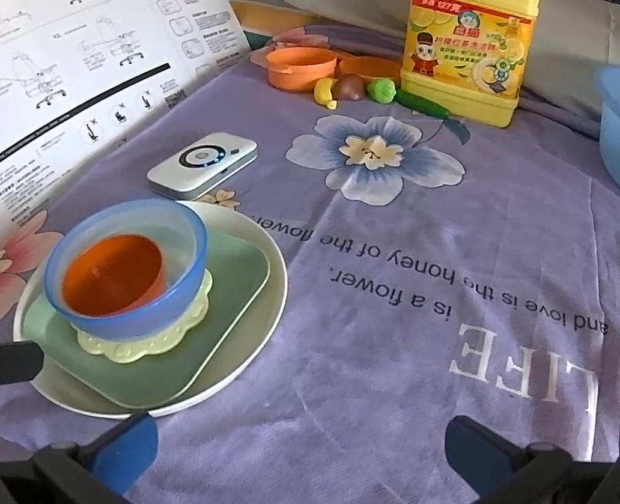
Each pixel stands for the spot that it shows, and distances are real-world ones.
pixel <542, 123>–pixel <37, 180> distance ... 62 cm.
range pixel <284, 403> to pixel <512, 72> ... 45 cm.
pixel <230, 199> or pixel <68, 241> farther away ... Pixel <230, 199>.
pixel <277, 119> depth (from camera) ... 49 cm.
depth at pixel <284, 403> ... 24 cm.
